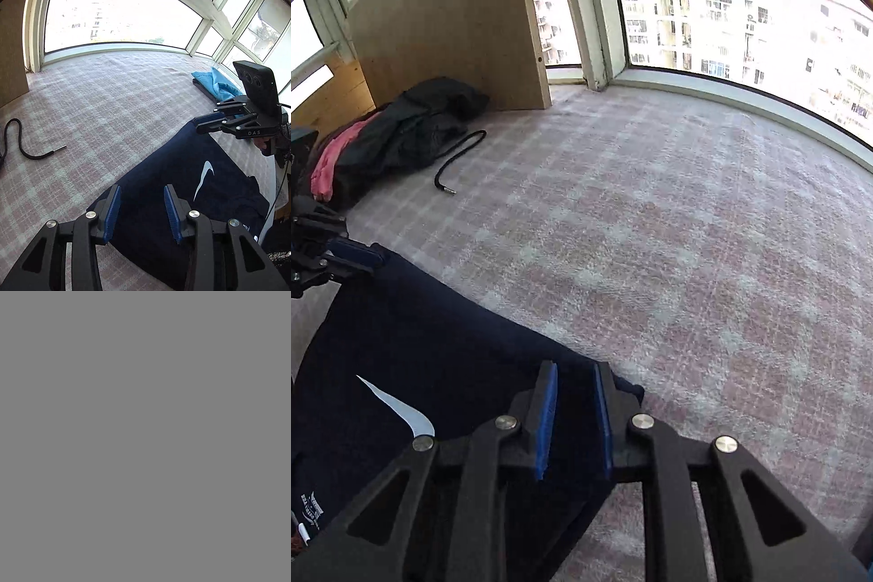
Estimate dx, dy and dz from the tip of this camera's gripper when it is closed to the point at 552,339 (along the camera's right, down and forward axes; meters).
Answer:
(-0.015, -0.015, 0.027)

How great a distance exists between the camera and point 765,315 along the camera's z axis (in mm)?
139

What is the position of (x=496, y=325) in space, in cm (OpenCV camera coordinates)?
(-5.0, 2.0, 15.7)

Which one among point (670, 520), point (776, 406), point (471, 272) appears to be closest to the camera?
point (670, 520)

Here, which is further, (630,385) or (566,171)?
(566,171)

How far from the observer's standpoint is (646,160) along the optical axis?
219 mm

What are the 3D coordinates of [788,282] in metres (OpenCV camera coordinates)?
(0.135, -0.007, 0.145)

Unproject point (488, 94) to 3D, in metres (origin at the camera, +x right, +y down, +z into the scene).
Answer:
(-0.138, -0.298, 0.323)

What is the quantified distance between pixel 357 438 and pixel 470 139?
347mm

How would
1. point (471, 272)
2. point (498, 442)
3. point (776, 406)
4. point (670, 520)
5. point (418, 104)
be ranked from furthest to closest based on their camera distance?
point (418, 104) > point (471, 272) > point (776, 406) > point (498, 442) > point (670, 520)

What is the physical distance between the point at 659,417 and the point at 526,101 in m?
0.39

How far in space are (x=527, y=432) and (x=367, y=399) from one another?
0.515ft

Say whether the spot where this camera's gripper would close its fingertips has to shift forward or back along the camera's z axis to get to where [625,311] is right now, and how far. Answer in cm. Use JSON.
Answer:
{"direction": "forward", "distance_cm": 2.8}

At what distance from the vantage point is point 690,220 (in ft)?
0.59

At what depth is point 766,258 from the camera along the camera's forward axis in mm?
157

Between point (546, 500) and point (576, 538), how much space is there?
27 millimetres

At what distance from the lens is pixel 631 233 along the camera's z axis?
18.2 cm

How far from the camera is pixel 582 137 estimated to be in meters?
0.25

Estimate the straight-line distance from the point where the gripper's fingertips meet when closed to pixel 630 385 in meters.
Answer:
0.03

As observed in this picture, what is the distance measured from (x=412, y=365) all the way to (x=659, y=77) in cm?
44.0

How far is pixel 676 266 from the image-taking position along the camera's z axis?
164mm

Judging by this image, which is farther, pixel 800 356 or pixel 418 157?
pixel 418 157

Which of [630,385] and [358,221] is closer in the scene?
[630,385]

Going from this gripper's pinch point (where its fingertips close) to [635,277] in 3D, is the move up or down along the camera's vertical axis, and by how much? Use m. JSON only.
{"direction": "up", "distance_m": 0.050}

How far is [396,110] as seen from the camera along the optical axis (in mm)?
261

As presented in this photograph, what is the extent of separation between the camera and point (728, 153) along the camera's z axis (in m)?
0.21

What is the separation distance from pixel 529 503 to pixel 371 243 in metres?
0.29
